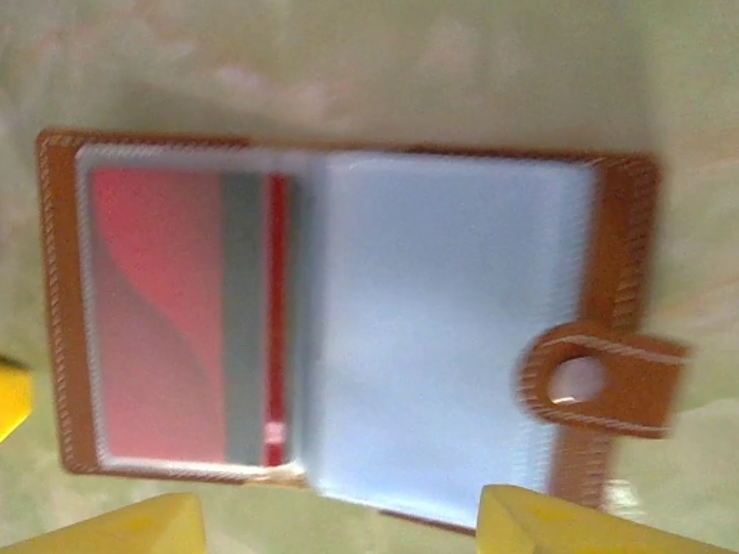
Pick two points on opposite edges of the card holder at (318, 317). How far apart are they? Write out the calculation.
Real size ≈ 16.0 cm
Opposite edges: (51, 320), (683, 348)
Size in pixels = sqrt((683 - 51)^2 + (348 - 320)^2) = 633 px
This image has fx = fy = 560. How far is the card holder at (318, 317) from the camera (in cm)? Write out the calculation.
Distance from the camera = focal length * real size / size in pixels = 560 * 16.0 / 633 = 14.2 cm
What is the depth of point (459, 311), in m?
0.14
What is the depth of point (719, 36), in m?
0.12
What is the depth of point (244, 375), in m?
0.16
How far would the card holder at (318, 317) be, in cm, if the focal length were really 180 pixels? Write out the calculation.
Distance from the camera = focal length * real size / size in pixels = 180 * 16.0 / 633 = 4.5 cm
